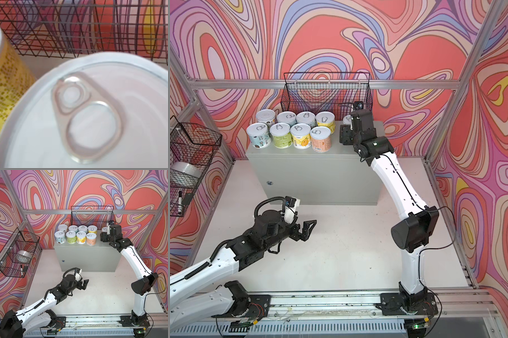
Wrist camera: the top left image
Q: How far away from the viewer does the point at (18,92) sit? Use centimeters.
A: 12.3 centimeters.
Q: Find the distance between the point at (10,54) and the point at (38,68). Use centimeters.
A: 6.0 centimeters.
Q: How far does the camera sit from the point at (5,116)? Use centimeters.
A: 12.2 centimeters.
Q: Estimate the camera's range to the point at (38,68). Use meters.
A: 0.174 meters.
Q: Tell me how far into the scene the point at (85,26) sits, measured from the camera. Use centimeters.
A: 36.3 centimeters.
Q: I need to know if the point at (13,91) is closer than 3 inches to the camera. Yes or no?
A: No.
